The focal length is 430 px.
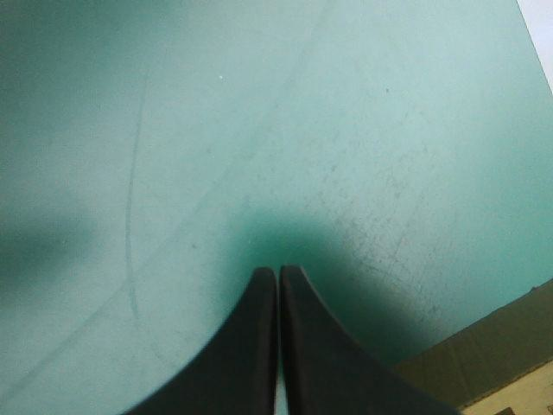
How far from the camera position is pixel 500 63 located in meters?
0.443

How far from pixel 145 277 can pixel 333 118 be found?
0.159m

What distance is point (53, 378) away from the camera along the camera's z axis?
183 mm

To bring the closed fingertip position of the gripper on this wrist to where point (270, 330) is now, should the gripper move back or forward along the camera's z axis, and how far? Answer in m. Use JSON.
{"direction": "back", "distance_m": 0.033}

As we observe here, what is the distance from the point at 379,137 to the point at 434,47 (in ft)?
0.360

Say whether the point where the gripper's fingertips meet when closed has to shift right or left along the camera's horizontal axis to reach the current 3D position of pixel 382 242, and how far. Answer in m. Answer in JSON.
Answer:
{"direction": "right", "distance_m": 0.080}

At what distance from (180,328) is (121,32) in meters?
0.147

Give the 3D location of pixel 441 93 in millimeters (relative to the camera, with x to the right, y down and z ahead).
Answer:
(146, -80, 373)

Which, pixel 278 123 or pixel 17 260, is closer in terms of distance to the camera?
pixel 17 260

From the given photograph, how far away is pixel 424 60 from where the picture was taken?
35.7cm

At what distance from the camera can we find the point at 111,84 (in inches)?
7.79

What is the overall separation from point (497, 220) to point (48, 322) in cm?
40.9

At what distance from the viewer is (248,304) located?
0.094 meters

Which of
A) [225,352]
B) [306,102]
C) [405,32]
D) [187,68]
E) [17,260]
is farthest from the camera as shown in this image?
[405,32]

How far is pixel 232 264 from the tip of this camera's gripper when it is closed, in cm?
12.2

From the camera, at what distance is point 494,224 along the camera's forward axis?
0.433m

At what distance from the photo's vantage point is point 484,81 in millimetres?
420

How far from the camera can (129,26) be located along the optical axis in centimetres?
20.3

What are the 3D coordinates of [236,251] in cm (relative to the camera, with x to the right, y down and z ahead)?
(-2.1, 3.7, 24.0)

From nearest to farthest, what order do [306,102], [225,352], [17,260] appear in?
[225,352], [17,260], [306,102]

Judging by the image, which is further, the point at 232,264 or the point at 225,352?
the point at 232,264

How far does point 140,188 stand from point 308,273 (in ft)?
0.406

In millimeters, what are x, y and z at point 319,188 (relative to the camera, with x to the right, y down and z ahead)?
(30, 2, 280)

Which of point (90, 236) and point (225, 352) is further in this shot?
point (90, 236)

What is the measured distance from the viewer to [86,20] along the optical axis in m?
0.191

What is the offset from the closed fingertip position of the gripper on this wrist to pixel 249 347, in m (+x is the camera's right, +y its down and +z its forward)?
(-0.006, -0.002, -0.042)

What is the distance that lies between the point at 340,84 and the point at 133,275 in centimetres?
18.2
